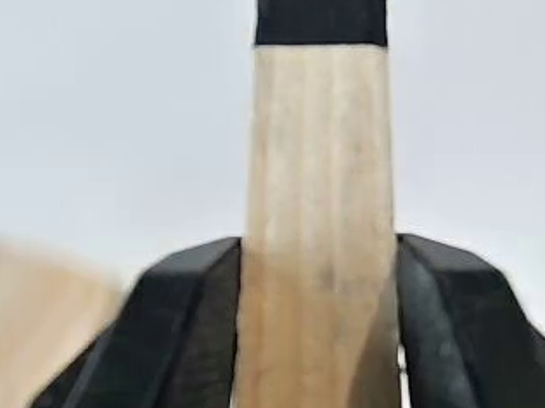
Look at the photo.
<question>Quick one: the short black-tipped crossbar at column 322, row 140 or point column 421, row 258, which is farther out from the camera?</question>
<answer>the short black-tipped crossbar at column 322, row 140</answer>
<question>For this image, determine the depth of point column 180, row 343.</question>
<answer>roughly 0.064 m</answer>
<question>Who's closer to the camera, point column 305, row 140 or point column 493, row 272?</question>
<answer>point column 493, row 272</answer>
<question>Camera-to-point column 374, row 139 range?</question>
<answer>roughly 0.104 m</answer>
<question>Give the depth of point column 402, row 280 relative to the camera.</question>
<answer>roughly 0.090 m</answer>
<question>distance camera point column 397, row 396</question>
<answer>roughly 0.083 m</answer>
